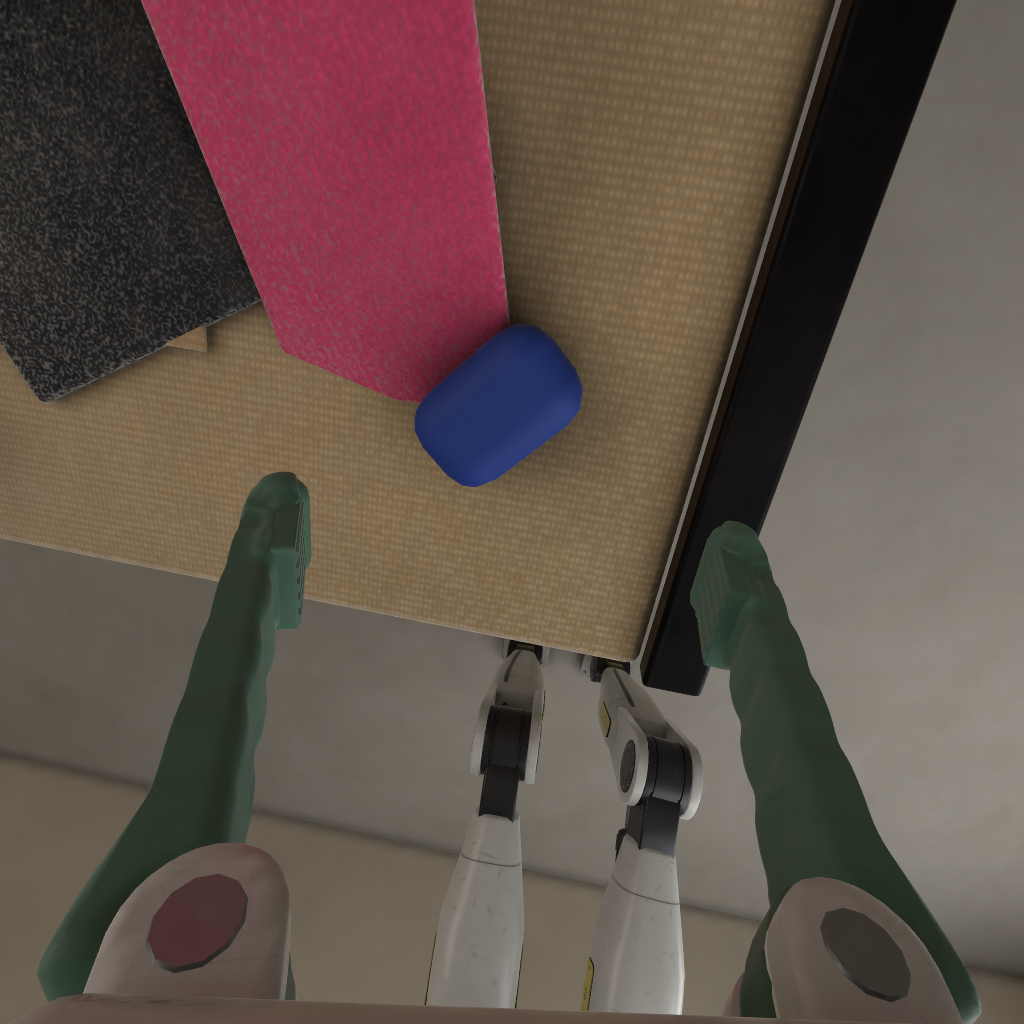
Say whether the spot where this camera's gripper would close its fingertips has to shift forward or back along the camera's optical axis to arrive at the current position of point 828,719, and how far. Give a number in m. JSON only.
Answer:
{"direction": "back", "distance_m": 0.073}

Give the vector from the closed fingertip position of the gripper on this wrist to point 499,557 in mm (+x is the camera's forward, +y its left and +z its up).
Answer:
(182, 8, -21)

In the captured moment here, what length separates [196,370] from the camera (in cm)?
33.4

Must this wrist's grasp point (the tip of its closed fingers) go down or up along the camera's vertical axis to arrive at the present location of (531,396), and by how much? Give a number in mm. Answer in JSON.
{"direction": "up", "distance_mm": 66}

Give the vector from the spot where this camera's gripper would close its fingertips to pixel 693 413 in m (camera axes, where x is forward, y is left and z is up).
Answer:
(0.131, -0.104, 0.065)

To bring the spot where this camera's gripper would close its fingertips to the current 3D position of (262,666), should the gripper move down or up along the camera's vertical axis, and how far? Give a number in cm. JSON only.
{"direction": "down", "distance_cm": 2.1}

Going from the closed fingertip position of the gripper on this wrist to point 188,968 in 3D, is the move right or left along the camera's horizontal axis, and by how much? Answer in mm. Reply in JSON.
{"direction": "left", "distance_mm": 32}

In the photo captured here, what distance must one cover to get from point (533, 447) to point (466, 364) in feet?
0.179

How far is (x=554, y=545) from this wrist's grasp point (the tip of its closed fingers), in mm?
176

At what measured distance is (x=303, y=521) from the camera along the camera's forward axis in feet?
0.517

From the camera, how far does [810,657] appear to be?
1201mm

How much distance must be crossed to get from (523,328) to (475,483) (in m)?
0.084

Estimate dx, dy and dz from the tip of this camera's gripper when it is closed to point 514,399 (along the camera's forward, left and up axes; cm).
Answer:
(9.0, -0.2, 6.5)

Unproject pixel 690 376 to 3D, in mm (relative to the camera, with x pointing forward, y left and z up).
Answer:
(301, -99, 75)

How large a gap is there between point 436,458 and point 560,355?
84 millimetres

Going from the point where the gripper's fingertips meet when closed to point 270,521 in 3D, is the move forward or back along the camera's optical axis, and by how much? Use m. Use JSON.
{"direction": "back", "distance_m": 0.034}

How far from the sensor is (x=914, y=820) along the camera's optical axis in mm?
1341

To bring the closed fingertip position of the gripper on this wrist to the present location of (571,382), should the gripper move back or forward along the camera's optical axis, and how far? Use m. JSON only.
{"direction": "forward", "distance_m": 0.093}

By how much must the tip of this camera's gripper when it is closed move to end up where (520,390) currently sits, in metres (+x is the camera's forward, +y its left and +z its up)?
(0.088, -0.005, 0.069)

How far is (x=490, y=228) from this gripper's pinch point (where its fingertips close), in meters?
0.158
